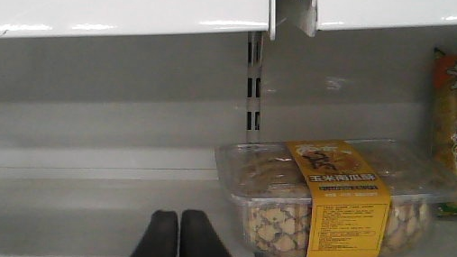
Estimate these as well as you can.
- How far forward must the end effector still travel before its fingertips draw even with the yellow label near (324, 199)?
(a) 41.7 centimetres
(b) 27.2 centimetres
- (b)
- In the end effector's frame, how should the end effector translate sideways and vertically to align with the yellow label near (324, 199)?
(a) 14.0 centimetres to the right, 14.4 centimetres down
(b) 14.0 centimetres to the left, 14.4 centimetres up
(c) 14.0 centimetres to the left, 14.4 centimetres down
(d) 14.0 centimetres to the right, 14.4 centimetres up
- (a)
